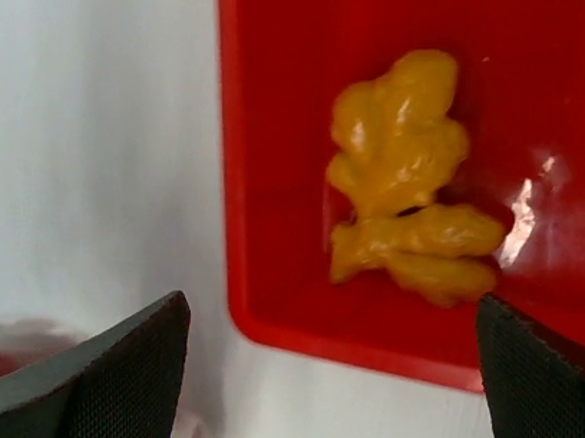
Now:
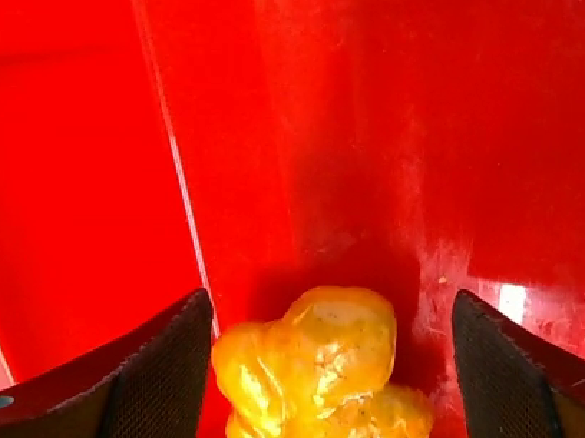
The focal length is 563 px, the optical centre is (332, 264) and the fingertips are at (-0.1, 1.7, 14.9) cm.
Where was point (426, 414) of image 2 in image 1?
[468, 139]
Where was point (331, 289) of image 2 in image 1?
[419, 51]
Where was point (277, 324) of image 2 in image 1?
[380, 83]
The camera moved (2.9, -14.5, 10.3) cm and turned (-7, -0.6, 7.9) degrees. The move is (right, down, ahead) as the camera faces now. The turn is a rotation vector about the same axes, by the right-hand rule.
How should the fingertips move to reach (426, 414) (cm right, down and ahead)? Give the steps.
In image 1: (468, 139)
Lens distortion: small
Without the rotation = (468, 139) rotated by (7, 0.6, -7.9) degrees = (455, 45)
Shift in y = 45 - 414 = -369 px
Pixels from centre = 45 - 264 = -219 px
Depth = (focal length × move down - pixels from centre × move ahead) / shift = (563 × (-14.5) - (-219) × 10.3) / (-369) = (-8163.5 - (-2255.7)) / (-369) = -5907.8 / (-369) = 16.0 cm
Right of the camera = (x - centre x) × depth / focal length = (426 - 332) × 16.0 / 563 = 2.7 cm
Down from the camera = (y - centre y) × depth / focal length = (414 - 264) × 16.0 / 563 = 4.3 cm
From the fingertips = (right, down, depth) - fingertips = (2.7, 4.3, 16.0) - (-0.1, 1.7, 14.9) = (2.8, 2.6, 1.1) cm
Between the fingers? no
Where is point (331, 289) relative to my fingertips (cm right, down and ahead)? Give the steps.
In image 1: (419, 51)
Lens distortion: small
Without the rotation = (419, 51) rotated by (7, 0.6, -7.9) degrees = (393, -43)
Shift in y = -43 - 289 = -332 px
Pixels from centre = -43 - 264 = -307 px
Depth = (focal length × move down - pixels from centre × move ahead) / shift = (563 × (-14.5) - (-307) × 10.3) / (-332) = (-8163.5 - (-3162.1)) / (-332) = -5001.4 / (-332) = 15.1 cm
Right of the camera = (x - centre x) × depth / focal length = (331 - 332) × 15.1 / 563 = 0.0 cm
Down from the camera = (y - centre y) × depth / focal length = (289 - 264) × 15.1 / 563 = 0.7 cm
From the fingertips = (right, down, depth) - fingertips = (0.0, 0.7, 15.1) - (-0.1, 1.7, 14.9) = (0.1, -1.0, 0.2) cm
Between the fingers? maybe
